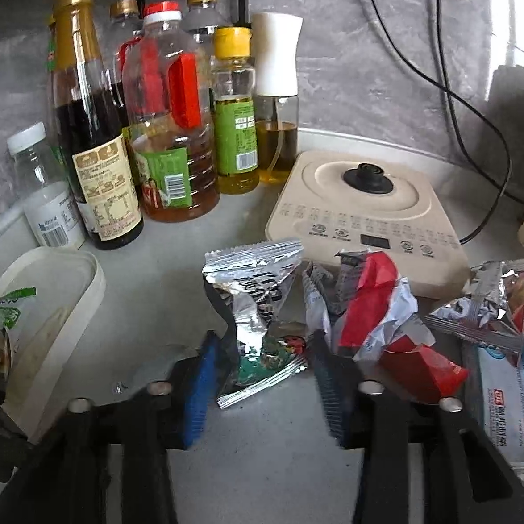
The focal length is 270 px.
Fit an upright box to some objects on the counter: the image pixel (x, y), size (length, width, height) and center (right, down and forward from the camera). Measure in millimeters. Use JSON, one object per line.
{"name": "crumpled red wrapper", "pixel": [370, 303], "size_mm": [39, 18, 63], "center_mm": [52, 33, 137]}

